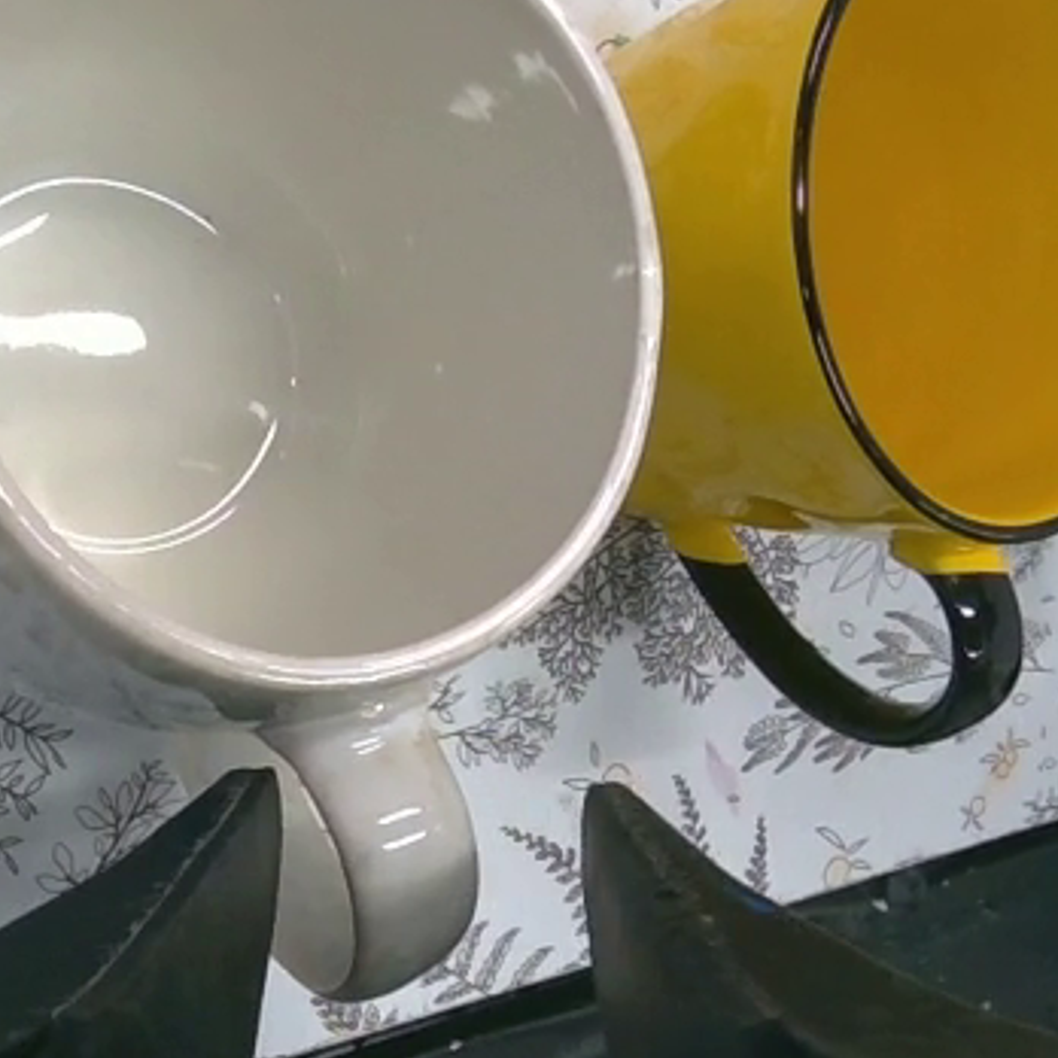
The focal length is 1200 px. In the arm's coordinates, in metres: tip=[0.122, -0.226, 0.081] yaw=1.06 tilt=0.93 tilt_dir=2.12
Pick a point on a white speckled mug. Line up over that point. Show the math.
White speckled mug: pixel (250, 290)
Where the gripper would land: (427, 808)
Gap right in the picture: about -0.003 m
Gap up in the picture: about 0.071 m
Picture right, in the arm's axes = (cos(yaw), sin(yaw)) = (cos(1.06), sin(1.06)) = (0.489, 0.872)
Picture up, in the arm's axes = (-sin(yaw), cos(yaw)) = (-0.872, 0.489)
Move = gap right * picture right + gap up * picture up = -0.003 * (0.489, 0.872) + 0.071 * (-0.872, 0.489) = (-0.063, 0.032) m
Target = tip + move = (0.122, -0.226) + (-0.063, 0.032) = (0.059, -0.194) m
Length of the move = sqrt((-0.063)^2 + 0.032^2) = 0.071 m
Already lined up (within 0.02 m)? 0.071 >= 0.02, so no
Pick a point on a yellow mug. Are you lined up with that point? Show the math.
Yellow mug: pixel (980, 199)
Where the gripper would land: (427, 808)
Gap right in the picture: about 0.111 m
Gap up in the picture: about 0.092 m
Picture right, in the arm's axes = (cos(yaw), sin(yaw)) = (cos(1.06), sin(1.06)) = (0.489, 0.872)
Picture up, in the arm's axes = (-sin(yaw), cos(yaw)) = (-0.872, 0.489)
Move = gap right * picture right + gap up * picture up = 0.111 * (0.489, 0.872) + 0.092 * (-0.872, 0.489) = (-0.026, 0.142) m
Target = tip + move = (0.122, -0.226) + (-0.026, 0.142) = (0.096, -0.084) m
Length of the move = sqrt((-0.026)^2 + 0.142^2) = 0.144 m
Lined up (within 0.02 m)? 0.144 >= 0.02, so no
